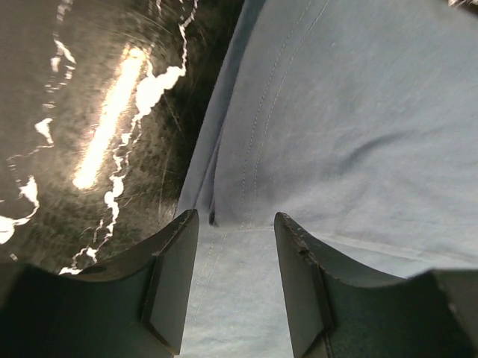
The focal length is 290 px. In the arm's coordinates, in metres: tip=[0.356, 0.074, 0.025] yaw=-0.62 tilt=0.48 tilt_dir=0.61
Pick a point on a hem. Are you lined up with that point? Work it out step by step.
Hem: at (224, 150)
Where the gripper would land: (232, 205)
Error right in the image ~ -0.005 m
Error up in the image ~ 0.032 m
Image right, in the arm's axes = (cos(yaw), sin(yaw)) = (cos(-0.62), sin(-0.62)) = (0.814, -0.581)
Image up, in the arm's axes = (-sin(yaw), cos(yaw)) = (0.581, 0.814)
Move = error right * image right + error up * image up = -0.005 * (0.814, -0.581) + 0.032 * (0.581, 0.814) = (0.015, 0.029) m
Target = tip + move = (0.356, 0.074) + (0.015, 0.029) = (0.371, 0.103) m
Distance to move = sqrt(0.015**2 + 0.029**2) = 0.033 m
Lined up (within 0.02 m)? 0.033 >= 0.02, so no
